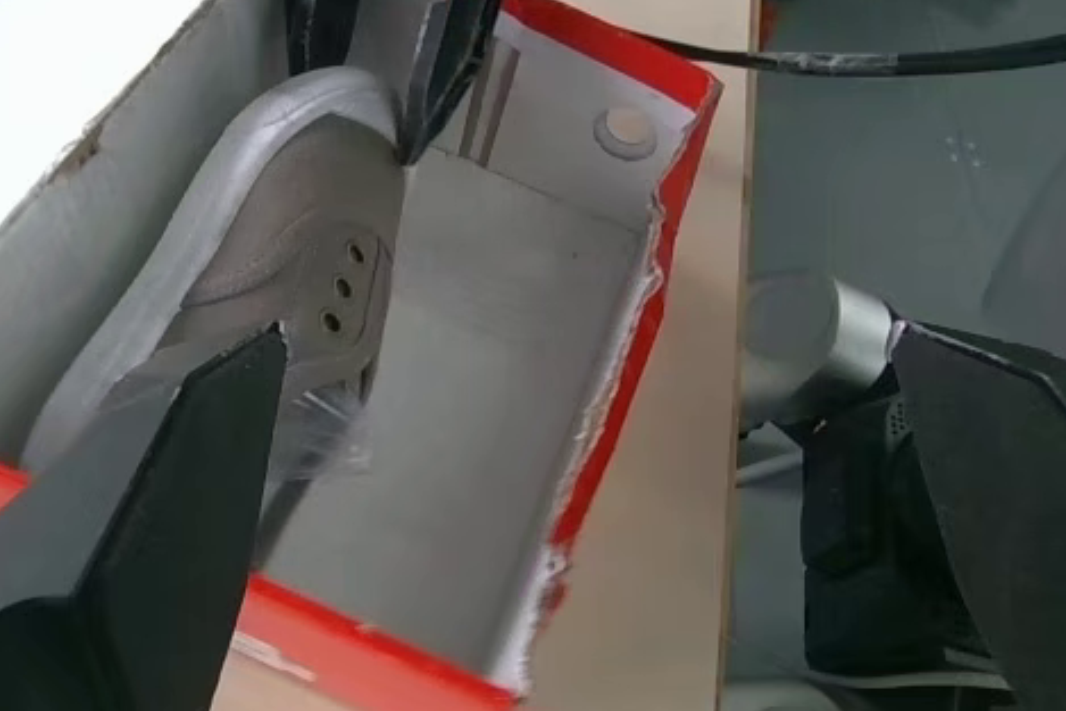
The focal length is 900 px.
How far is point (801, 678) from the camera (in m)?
0.372
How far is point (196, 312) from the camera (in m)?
0.196
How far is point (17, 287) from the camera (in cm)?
18.6
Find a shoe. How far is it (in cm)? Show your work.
Location: (282, 226)
Edges: (157, 244), (368, 382)
Size in the image = √((368 - 157)² + (382 - 244)²) = 252 px
Physical size ≈ 5.9 cm
Depth = focal length · physical size / size in the image = 900 · 5.9 / 252 = 21.1 cm
